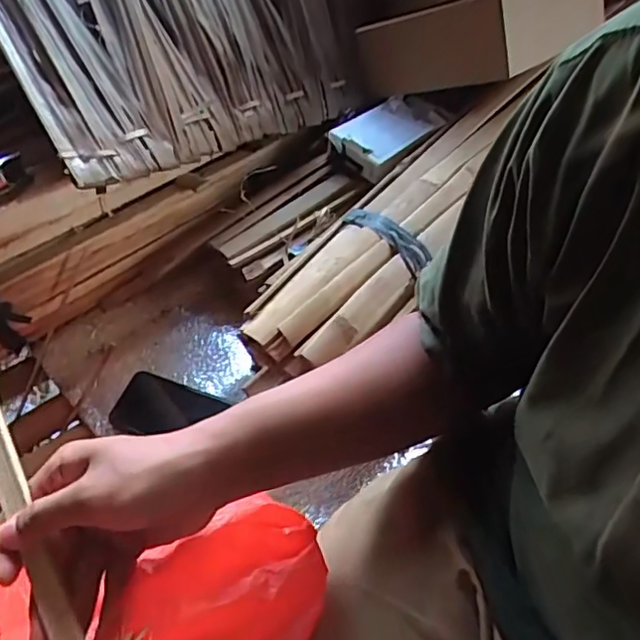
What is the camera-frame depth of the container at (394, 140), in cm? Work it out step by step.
Opposite edges: (361, 175), (439, 109)
Physical span parallel to the image plane ≈ 15.0 cm
Span in pixels = √((439 − 361)² + (175 − 109)²) = 102 px
Focal length ≈ 590 px
Distance = focal length × physical span / span in pixels = 590 × 15.0 / 102 = 86.8 cm
